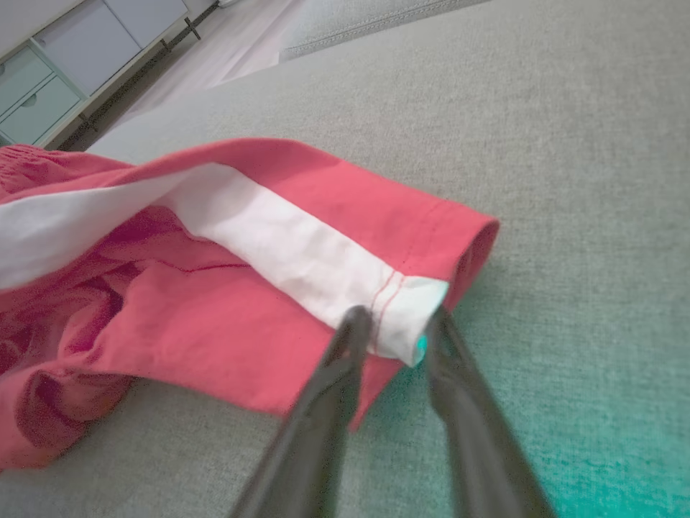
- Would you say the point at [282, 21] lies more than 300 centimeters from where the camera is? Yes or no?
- no
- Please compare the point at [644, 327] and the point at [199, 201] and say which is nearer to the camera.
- The point at [644, 327] sits closer.
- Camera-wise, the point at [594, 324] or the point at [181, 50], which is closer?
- The point at [594, 324], I think.
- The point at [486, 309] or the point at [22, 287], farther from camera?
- the point at [22, 287]
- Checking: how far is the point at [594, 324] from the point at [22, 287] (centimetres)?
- Just about 20.7 centimeters.
